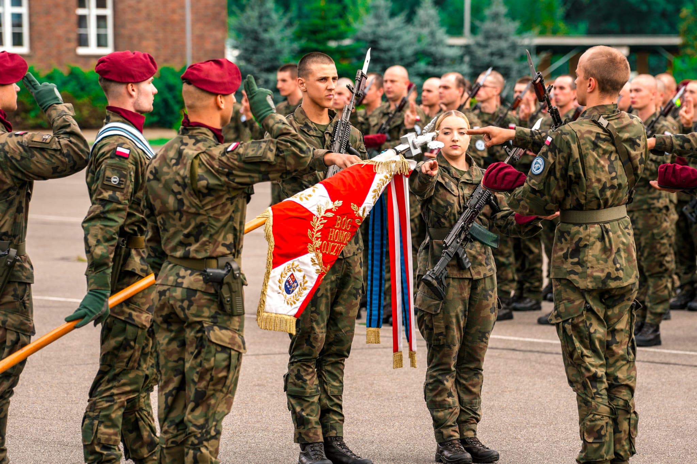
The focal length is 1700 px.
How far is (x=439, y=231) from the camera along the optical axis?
10858 mm

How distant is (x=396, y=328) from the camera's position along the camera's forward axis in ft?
34.4

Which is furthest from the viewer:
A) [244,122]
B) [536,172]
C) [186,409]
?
[244,122]

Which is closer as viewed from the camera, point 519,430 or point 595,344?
point 595,344

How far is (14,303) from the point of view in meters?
9.42

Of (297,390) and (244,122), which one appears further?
(244,122)

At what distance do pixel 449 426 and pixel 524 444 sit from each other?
81 centimetres

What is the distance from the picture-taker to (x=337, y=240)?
31.8 feet

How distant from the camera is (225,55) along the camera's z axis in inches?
2818

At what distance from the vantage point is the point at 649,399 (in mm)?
12861

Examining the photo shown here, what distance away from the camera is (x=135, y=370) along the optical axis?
9538 millimetres

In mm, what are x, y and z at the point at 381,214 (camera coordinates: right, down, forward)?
(214, -112, 10973)

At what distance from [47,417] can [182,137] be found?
4.21m

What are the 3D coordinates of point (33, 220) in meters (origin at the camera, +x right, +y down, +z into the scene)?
(-5.79, -0.21, 31.32)

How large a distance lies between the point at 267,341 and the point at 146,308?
6.74m

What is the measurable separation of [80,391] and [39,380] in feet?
2.29

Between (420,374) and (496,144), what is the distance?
4574mm

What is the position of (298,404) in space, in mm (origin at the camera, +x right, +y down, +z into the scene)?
(-298, 1040, 10252)

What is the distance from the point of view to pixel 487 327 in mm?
10720

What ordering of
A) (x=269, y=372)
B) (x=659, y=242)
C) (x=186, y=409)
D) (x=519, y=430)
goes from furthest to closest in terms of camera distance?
(x=659, y=242)
(x=269, y=372)
(x=519, y=430)
(x=186, y=409)

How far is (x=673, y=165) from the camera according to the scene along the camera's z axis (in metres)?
10.1

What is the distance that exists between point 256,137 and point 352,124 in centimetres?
325

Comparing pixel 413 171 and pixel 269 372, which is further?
pixel 269 372
